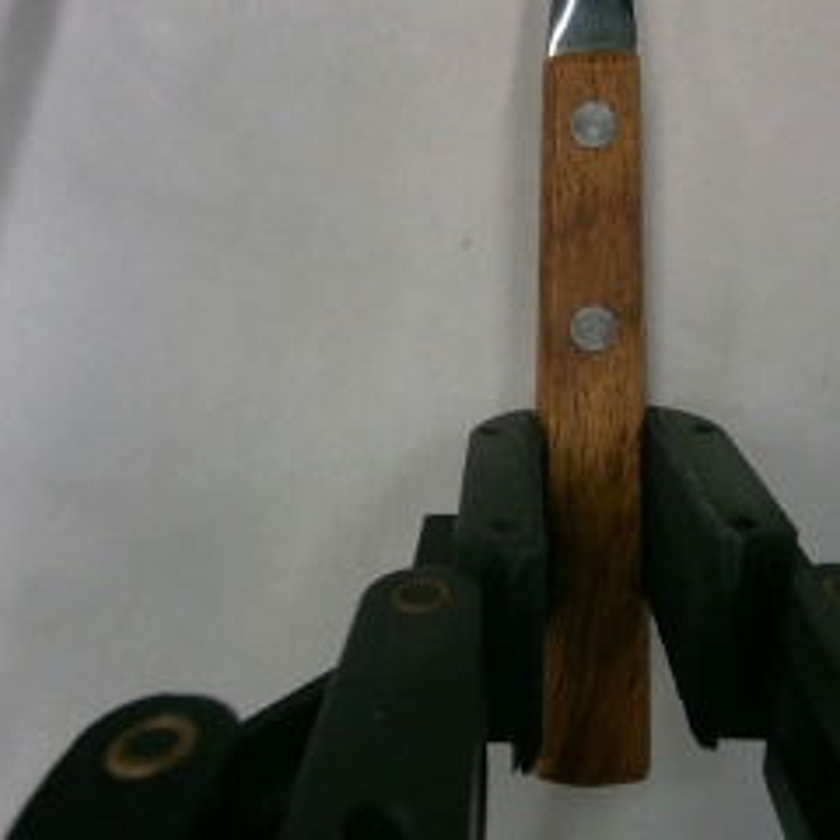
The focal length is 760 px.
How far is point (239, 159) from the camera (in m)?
0.116
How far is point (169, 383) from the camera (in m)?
0.116
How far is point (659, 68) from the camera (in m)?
0.113
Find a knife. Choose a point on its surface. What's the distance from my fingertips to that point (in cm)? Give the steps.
Where the fingertips would meet: pixel (592, 471), depth ≈ 11.4 cm
Knife: pixel (593, 341), depth ≈ 9.0 cm
Forward = object depth − fingertip depth = 9.0 − 11.4 = -2.4 cm
Right of the fingertips ≈ -0.2 cm
Down from the fingertips ≈ -1.7 cm
Straight-line distance = √(forward² + right² + down²) = √((-2.4)² + (-0.2)² + (-1.7)²) = 2.9 cm
